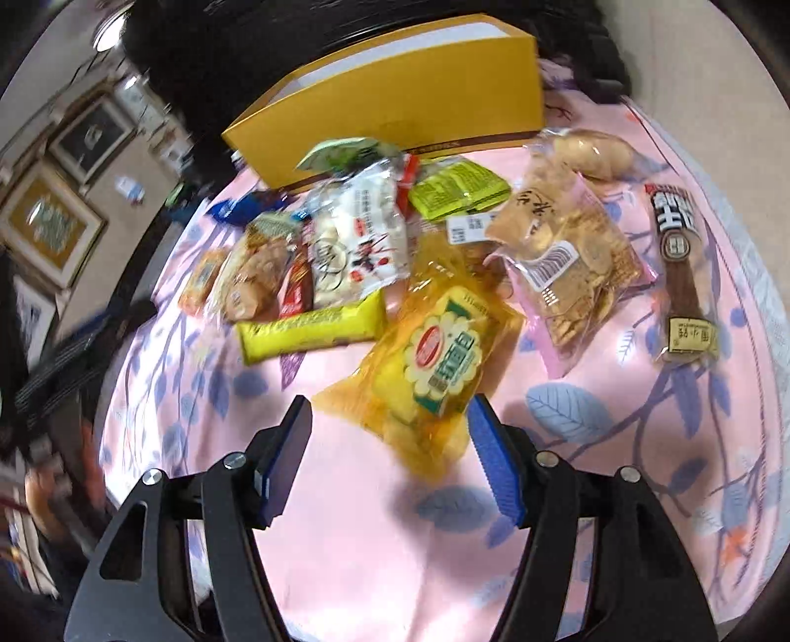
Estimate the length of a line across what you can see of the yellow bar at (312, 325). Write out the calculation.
Real size ≈ 2.7 cm
Endpoints: (309, 311), (318, 349)
Size in the image = √((318 − 309)² + (349 − 311)²) = 39 px
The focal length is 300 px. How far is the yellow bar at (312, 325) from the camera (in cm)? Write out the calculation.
Distance = focal length × real size ÷ size in the image = 300 × 2.7 ÷ 39 = 20.8 cm
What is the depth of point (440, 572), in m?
0.120
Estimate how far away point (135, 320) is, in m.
0.139
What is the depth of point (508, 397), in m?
0.155
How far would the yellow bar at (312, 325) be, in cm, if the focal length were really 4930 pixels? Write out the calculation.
Distance = focal length × real size ÷ size in the image = 4930 × 2.7 ÷ 39 = 341.3 cm
